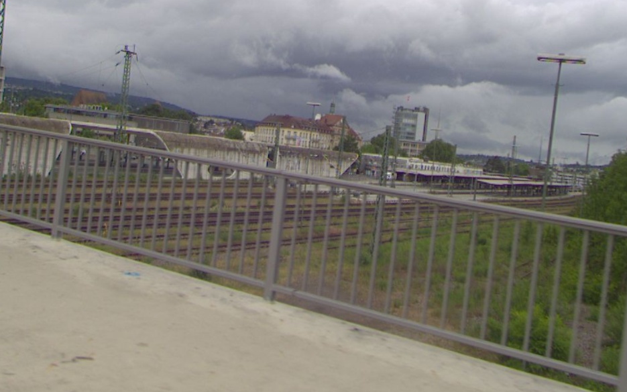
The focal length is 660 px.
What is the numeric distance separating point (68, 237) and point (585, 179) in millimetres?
62608

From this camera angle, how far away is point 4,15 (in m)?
25.6

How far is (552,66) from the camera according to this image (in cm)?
2386

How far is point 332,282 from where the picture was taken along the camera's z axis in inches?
1794

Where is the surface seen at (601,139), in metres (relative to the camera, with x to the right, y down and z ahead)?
(26.34, -5.14, 62.02)

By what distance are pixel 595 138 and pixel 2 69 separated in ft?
173

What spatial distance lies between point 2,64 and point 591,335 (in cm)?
3379

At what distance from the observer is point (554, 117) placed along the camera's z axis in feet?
77.8

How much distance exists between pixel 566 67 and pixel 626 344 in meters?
18.0

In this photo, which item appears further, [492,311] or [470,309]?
[470,309]

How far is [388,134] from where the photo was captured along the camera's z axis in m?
57.0

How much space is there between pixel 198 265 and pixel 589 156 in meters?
39.8

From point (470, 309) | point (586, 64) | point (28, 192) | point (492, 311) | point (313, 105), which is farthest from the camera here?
point (313, 105)

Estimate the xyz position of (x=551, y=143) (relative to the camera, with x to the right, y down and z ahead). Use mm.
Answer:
(8393, -1809, 23830)

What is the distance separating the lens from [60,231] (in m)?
6.18

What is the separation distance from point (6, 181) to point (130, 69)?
67.2 meters

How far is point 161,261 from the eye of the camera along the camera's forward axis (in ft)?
151

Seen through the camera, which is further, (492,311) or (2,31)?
(492,311)

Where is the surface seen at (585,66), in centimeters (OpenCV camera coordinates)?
(937, -432, 2306)

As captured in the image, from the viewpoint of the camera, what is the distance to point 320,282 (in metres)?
45.4

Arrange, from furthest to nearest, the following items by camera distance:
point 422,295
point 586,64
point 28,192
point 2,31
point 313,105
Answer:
point 313,105 > point 422,295 > point 2,31 > point 586,64 > point 28,192

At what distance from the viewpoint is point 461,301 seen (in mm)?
43507

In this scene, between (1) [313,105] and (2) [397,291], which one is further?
(1) [313,105]
